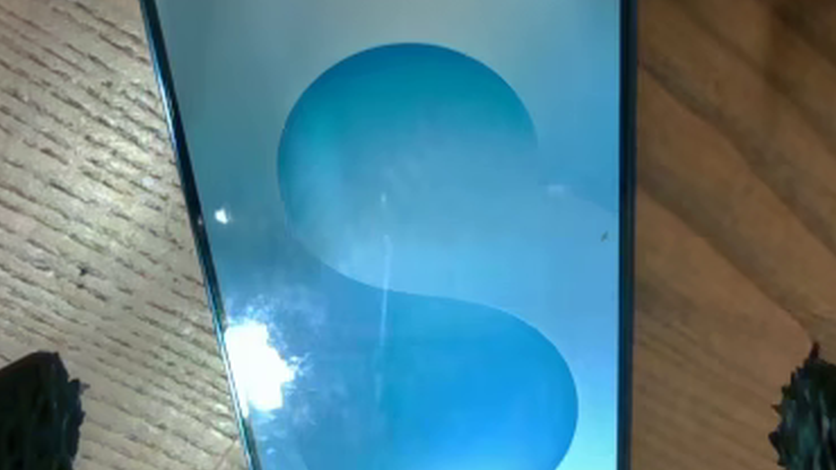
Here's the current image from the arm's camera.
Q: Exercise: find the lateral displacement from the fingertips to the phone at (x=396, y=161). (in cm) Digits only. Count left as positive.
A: 0.6
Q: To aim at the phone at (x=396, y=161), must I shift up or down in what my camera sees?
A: up
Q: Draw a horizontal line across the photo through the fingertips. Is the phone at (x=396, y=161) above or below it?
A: above
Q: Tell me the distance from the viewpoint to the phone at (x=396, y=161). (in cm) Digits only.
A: 12.4
